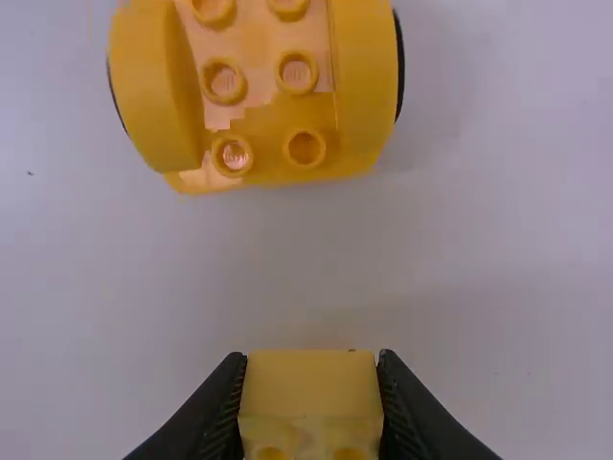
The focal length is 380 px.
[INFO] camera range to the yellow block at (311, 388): 8.5 centimetres
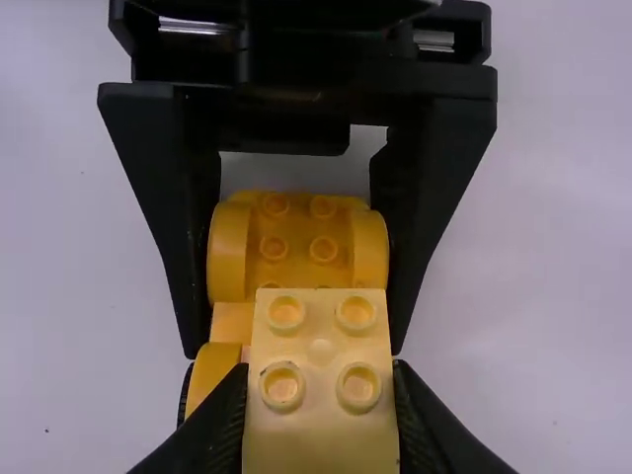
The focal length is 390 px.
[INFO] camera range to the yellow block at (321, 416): 8.1 centimetres
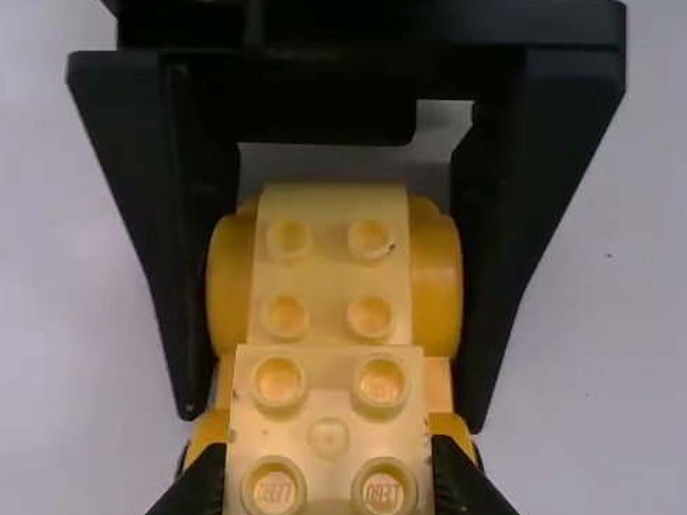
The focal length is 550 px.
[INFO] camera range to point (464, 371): 11.8 centimetres
